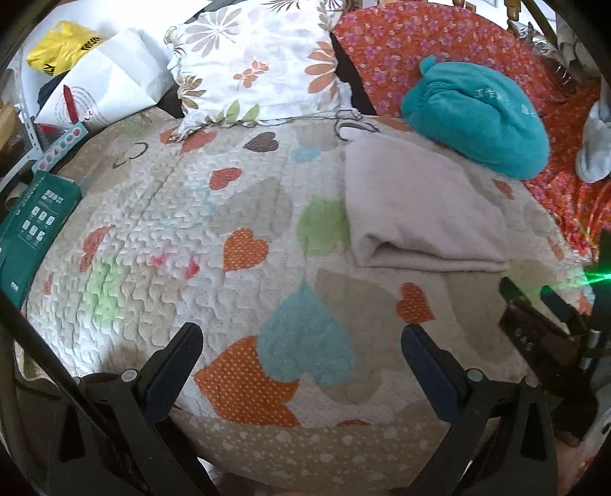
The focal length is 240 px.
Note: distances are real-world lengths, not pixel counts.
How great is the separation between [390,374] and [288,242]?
0.172m

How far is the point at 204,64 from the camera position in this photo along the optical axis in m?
0.387

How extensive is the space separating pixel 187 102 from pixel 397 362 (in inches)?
25.30

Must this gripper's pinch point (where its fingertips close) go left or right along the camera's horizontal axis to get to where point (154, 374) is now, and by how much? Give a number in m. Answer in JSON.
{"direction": "left", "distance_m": 0.052}

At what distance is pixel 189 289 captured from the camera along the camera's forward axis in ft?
0.731

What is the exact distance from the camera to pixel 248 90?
405 mm

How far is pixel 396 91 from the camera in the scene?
1.512 ft

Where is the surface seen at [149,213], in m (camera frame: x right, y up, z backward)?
(-0.241, 0.066, -0.308)

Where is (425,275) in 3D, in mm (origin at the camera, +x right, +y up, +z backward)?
(130, -21, -226)

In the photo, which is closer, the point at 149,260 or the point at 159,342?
the point at 159,342

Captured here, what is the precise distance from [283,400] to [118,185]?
0.482 m

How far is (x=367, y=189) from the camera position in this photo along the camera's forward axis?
0.781ft

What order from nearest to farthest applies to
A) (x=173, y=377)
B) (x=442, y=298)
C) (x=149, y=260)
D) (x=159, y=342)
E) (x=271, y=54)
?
1. (x=173, y=377)
2. (x=159, y=342)
3. (x=442, y=298)
4. (x=149, y=260)
5. (x=271, y=54)

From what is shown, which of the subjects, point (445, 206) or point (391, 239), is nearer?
point (391, 239)

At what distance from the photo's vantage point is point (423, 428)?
14.1 cm

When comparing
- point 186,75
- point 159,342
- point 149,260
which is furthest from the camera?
point 186,75

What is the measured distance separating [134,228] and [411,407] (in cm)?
40.8

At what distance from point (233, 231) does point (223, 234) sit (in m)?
0.013

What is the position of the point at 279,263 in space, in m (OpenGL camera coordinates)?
(-0.024, -0.008, -0.243)

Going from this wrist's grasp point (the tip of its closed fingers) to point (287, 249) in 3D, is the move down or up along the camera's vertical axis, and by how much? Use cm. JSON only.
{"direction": "up", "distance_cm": 4.1}

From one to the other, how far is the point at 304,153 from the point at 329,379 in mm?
345

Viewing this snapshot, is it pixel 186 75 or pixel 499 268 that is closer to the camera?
pixel 499 268

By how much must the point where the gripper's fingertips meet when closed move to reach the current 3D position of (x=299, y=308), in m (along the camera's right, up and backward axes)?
(-0.003, -0.013, -0.080)

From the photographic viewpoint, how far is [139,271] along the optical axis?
23.5 cm

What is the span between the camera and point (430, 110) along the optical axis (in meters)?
0.355

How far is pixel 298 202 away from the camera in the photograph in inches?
11.77

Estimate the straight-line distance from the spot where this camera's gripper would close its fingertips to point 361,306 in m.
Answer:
0.095
